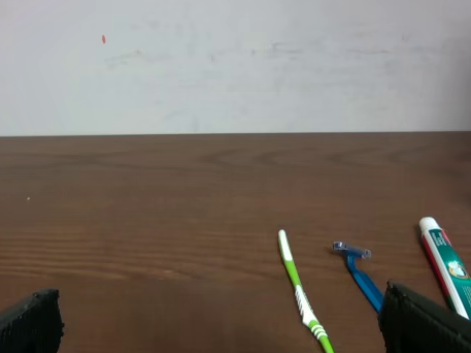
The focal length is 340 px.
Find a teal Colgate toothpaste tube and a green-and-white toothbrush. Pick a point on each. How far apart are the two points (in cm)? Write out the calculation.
Teal Colgate toothpaste tube: pixel (464, 297), depth ~ 27.5 cm
Green-and-white toothbrush: pixel (312, 324), depth ~ 26.6 cm
Difference across the image ~ 13.0 cm
Depth difference = 27.5 - 26.6 = 0.9 cm
Total distance = sqrt(difference across the image**2 + depth difference**2) = sqrt(13.0**2 + 0.9**2) = 13.0 cm
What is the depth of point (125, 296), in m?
0.305
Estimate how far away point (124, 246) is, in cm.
36.5
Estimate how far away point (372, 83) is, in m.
0.561
